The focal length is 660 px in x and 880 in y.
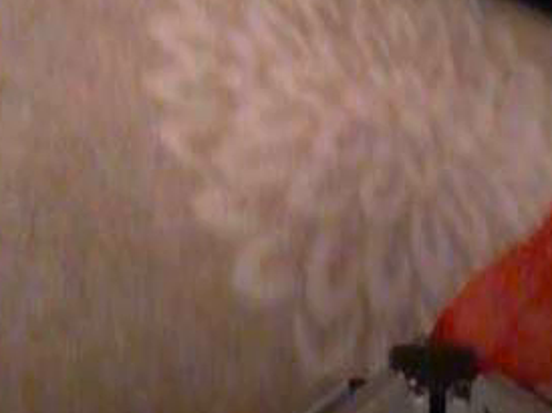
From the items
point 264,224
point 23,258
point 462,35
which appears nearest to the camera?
point 23,258

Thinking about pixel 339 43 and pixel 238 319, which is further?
pixel 339 43

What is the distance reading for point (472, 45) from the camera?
666 millimetres

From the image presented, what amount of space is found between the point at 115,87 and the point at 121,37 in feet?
0.132

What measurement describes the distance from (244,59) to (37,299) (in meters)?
0.220

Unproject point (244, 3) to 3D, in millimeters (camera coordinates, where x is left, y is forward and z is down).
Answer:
(25, 567, -131)

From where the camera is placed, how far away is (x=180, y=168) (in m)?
0.456

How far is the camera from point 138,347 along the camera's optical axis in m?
0.384

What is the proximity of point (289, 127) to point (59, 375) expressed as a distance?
21.8cm

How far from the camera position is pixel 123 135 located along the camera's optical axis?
1.492 feet

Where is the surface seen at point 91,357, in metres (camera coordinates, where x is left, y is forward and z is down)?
(0.094, 0.373, 0.059)

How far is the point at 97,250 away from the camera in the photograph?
407mm

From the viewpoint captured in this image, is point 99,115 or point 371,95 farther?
point 371,95

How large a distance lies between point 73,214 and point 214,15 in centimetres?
19.1

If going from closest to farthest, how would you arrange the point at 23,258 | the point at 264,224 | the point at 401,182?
the point at 23,258 → the point at 264,224 → the point at 401,182

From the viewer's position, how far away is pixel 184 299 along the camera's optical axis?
0.407 metres

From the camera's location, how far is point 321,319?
428 millimetres

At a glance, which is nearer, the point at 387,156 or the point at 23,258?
the point at 23,258

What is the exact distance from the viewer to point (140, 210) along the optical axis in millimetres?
429

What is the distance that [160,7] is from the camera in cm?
53.1

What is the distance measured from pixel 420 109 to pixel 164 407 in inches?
12.46

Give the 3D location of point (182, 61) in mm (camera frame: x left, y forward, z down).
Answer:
(68, 507, -82)

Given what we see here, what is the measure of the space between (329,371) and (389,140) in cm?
18.7
